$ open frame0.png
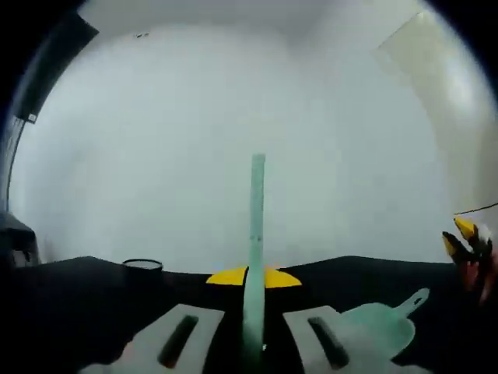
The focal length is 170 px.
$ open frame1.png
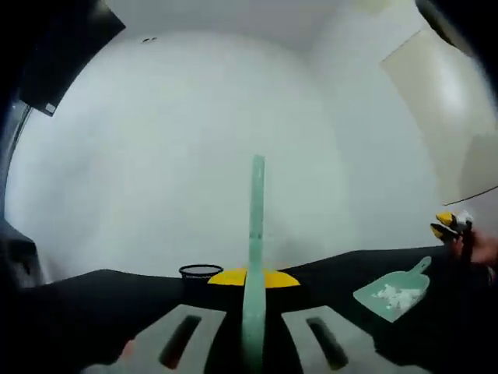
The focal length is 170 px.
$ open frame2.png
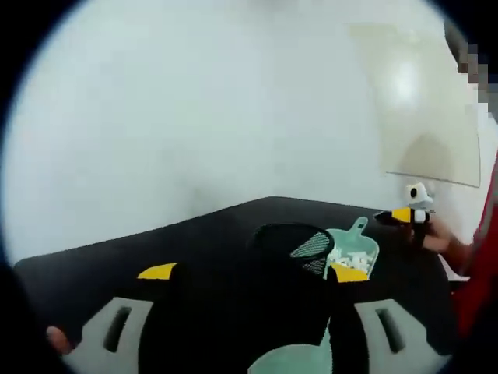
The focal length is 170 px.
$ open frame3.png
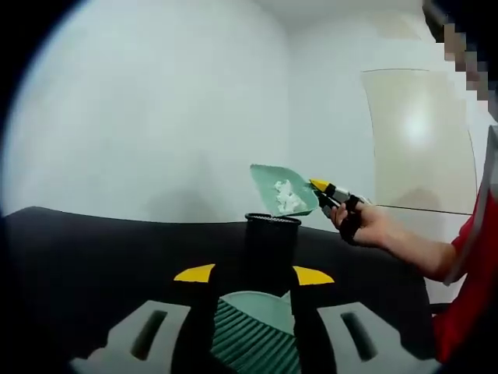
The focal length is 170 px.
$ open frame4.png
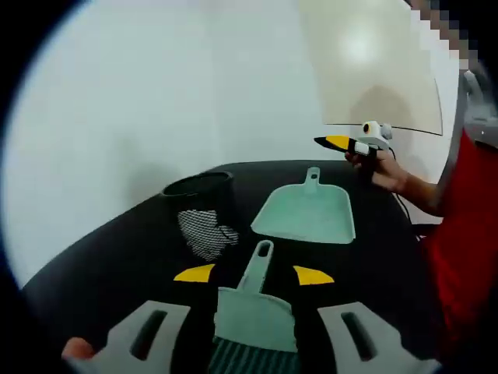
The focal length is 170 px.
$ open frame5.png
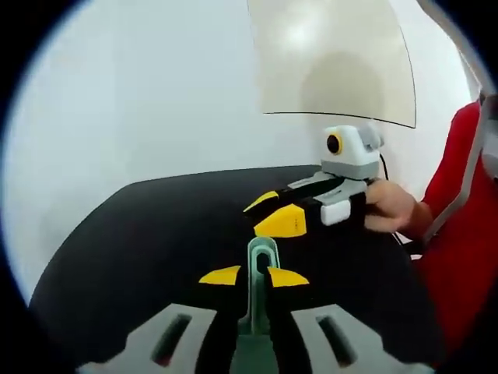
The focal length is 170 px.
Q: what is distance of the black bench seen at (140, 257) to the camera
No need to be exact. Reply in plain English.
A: The distance between the lens and the black bench seen at (140, 257) is 18cm.
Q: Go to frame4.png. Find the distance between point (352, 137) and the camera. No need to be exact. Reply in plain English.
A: The camera sees point (352, 137) at a depth of 54cm.
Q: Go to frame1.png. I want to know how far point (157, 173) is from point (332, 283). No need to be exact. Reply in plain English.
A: Going straight from point (157, 173) to point (332, 283) covers 68cm.
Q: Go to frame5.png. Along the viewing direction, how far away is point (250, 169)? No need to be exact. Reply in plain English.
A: The distance from the camera to point (250, 169) is 45cm.
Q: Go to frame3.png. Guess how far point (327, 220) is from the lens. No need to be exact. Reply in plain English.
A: In camera coordinates, point (327, 220) has a depth of 73cm.
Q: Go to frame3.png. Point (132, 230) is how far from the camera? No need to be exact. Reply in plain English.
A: The camera depth at point (132, 230) is 33cm.
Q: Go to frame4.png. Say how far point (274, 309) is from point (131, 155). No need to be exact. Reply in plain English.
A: Measured in 3D, the distance from point (274, 309) to point (131, 155) is 56cm.
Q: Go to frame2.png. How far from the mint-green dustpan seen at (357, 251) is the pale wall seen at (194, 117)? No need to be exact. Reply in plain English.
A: The Euclidean distance from the pale wall seen at (194, 117) to the mint-green dustpan seen at (357, 251) measures 57cm.
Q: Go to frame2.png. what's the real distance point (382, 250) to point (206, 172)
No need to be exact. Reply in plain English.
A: From point (382, 250) to point (206, 172) it is 56cm.
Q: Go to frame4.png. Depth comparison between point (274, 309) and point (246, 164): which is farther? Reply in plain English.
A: Comparing how far point (274, 309) and point (246, 164) are from the camera, the farther is point (246, 164).
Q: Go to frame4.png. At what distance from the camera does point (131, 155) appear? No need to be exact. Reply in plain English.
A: Looking through the camera, point (131, 155) is about 42cm away.
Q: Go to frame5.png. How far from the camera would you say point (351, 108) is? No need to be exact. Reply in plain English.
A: Relative to the camera, point (351, 108) sits at a depth of 36cm.
